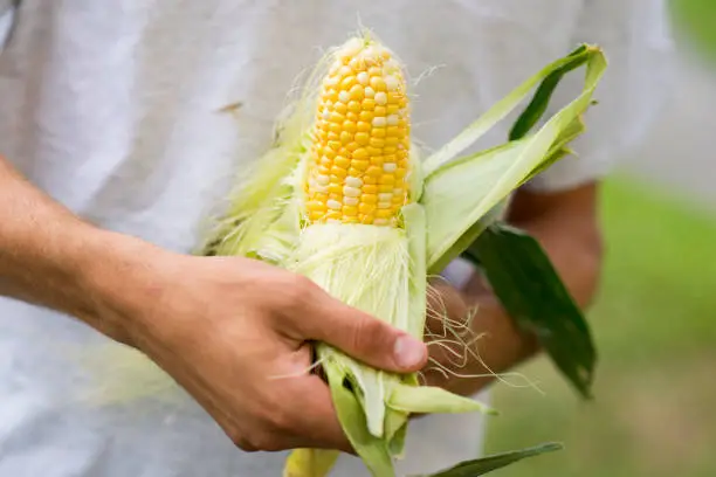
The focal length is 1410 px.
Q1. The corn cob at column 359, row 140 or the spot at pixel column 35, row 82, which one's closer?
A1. The corn cob at column 359, row 140

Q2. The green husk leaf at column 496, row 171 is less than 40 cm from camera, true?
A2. No

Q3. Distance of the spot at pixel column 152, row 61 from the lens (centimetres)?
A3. Approx. 78.5 cm

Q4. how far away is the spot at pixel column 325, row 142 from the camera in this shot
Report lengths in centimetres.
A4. Approx. 70.5 cm

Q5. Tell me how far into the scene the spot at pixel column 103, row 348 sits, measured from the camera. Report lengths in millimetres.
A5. Approx. 832 mm

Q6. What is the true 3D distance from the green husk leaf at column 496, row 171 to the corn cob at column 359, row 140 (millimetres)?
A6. Approx. 82 mm

